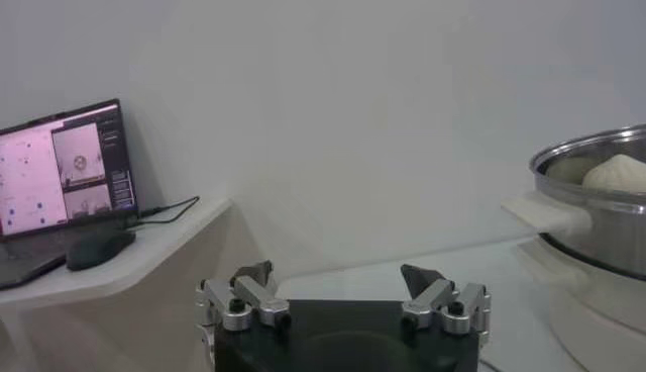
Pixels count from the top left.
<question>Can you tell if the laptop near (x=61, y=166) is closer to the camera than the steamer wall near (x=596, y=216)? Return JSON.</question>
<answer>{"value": false}</answer>
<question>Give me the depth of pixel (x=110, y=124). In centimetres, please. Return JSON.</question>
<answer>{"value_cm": 68.1}</answer>
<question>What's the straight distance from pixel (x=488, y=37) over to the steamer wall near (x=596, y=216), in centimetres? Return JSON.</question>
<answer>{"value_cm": 45.7}</answer>
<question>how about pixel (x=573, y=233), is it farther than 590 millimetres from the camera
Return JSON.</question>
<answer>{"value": false}</answer>
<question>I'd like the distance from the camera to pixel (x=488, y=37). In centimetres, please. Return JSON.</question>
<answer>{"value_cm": 61.0}</answer>
